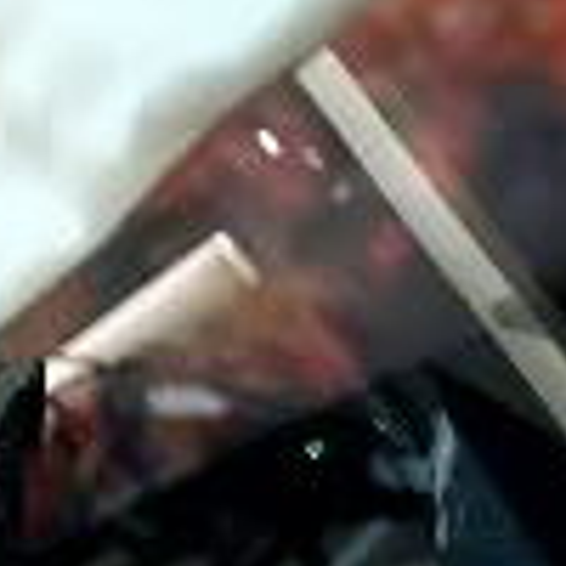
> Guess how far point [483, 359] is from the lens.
21.3cm
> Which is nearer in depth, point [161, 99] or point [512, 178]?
point [512, 178]
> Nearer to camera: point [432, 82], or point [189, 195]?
point [432, 82]
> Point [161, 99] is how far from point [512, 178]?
7.1cm
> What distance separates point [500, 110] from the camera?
18.5cm
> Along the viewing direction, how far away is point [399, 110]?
19.8cm
